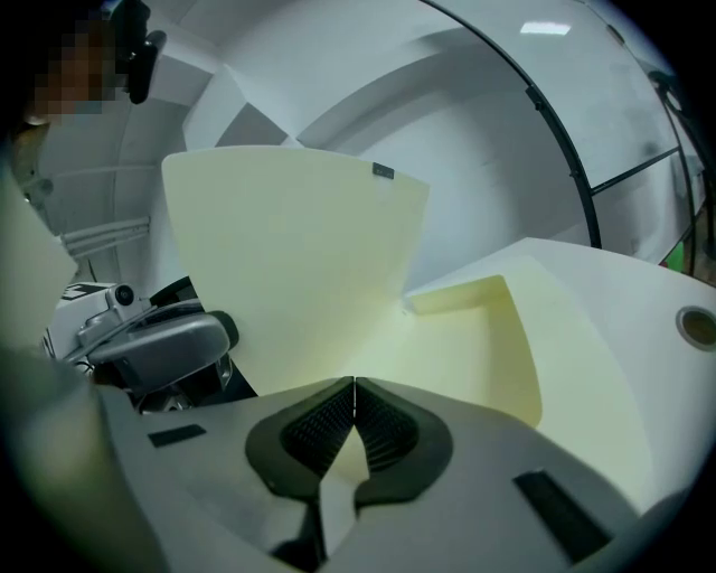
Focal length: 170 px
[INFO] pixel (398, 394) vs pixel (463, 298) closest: pixel (398, 394)
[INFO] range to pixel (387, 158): 561 millimeters
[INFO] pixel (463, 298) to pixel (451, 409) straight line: 249 millimeters
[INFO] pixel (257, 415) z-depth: 53 millimeters
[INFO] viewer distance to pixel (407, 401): 73 millimeters
